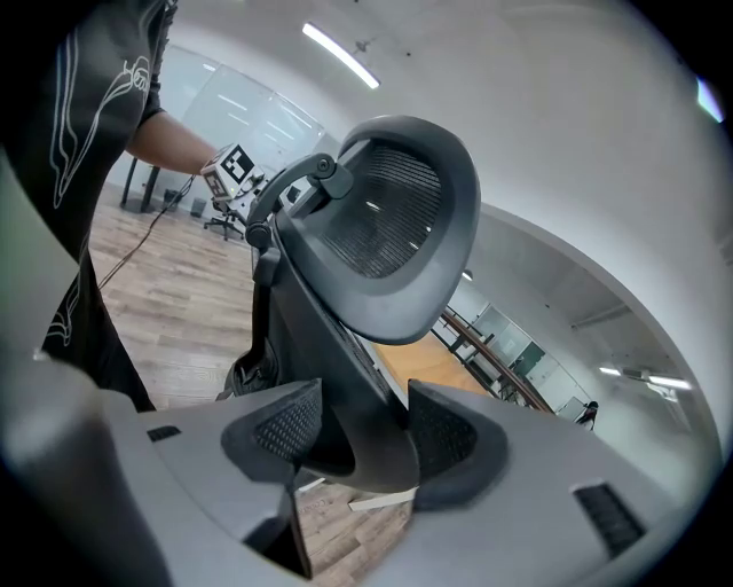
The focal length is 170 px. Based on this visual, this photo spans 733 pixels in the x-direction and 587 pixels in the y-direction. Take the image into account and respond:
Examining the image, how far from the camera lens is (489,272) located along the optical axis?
4533mm

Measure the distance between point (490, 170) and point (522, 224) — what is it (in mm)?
831

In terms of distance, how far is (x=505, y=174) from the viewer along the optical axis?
139.1 cm

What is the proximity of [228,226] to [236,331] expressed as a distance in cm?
210.6

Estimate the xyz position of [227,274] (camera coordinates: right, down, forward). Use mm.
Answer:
(-1559, -219, 1627)

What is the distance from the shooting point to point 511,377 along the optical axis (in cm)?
108.9

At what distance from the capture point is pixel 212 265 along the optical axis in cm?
154.7

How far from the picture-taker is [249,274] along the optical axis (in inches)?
75.63

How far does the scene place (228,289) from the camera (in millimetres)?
1484

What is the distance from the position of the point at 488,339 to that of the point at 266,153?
8.35 metres

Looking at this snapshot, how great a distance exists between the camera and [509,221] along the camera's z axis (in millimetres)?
1392

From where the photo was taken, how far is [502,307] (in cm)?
533.4

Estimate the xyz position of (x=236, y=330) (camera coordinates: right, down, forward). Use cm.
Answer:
(-106.2, 29.9, 120.4)

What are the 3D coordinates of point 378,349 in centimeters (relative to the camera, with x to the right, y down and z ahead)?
(5.6, 25.9, 79.4)

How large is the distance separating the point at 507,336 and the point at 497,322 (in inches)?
26.97

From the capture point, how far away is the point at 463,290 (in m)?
6.35

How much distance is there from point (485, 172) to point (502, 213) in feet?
2.15

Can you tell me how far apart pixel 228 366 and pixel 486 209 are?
2.68 m
